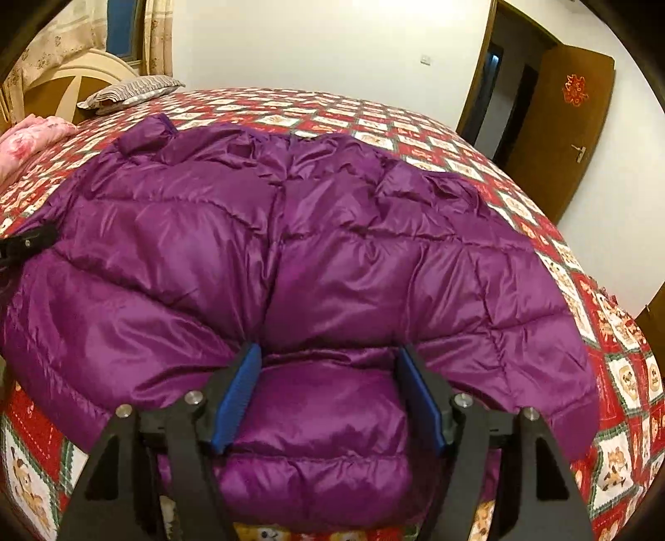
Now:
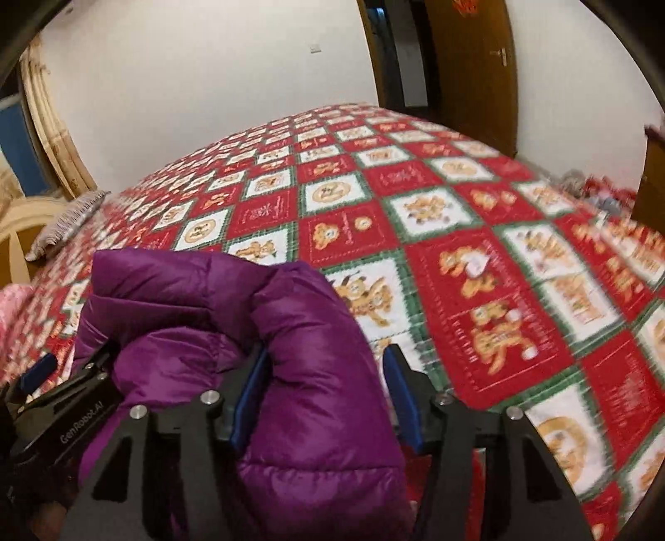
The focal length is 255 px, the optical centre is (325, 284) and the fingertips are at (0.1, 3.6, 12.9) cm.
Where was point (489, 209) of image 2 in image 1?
[530, 237]
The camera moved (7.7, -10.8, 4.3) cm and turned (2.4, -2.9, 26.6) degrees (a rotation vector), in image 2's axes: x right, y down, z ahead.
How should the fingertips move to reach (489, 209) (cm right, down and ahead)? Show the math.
In image 1: (530, 237)
Lens distortion: too large to triangulate
Depth ≈ 22.7 cm
Right of the camera ≈ 17.9 cm
Down from the camera ≈ -8.1 cm
From the fingertips = (right, down, depth) - fingertips = (17.9, -8.1, 22.7) - (0.1, 3.6, 12.9) = (17.8, -11.7, 9.8) cm
If I closed now, would that point be between the fingertips? no
